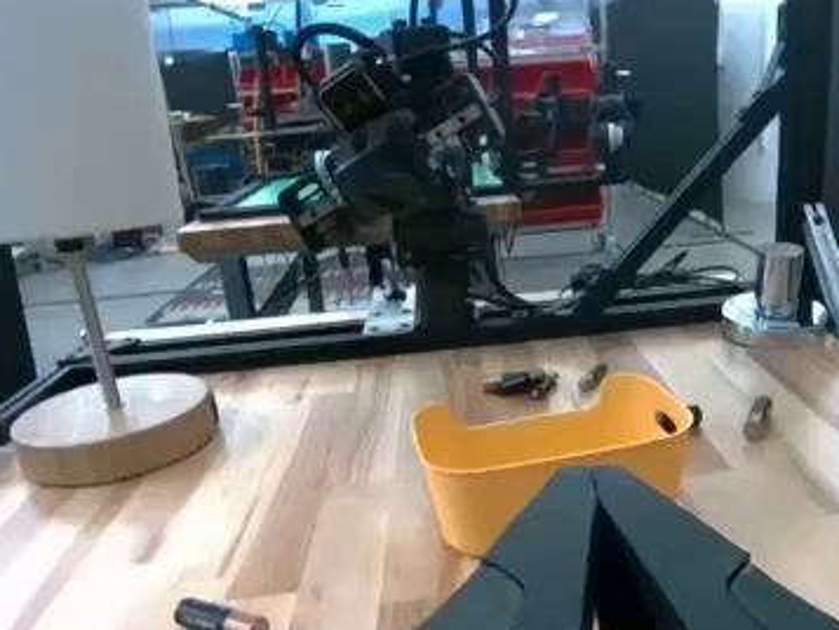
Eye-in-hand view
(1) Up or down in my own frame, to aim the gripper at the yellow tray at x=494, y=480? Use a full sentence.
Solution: For pointing at the yellow tray at x=494, y=480, the required vertical shift in the gripper frame is down.
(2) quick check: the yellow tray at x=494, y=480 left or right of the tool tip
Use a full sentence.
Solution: To bring the tool in line with the yellow tray, nudge it left.
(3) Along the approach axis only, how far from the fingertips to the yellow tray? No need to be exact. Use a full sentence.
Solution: Along where the gripper points, the separation between its tips and the yellow tray is 246 mm.
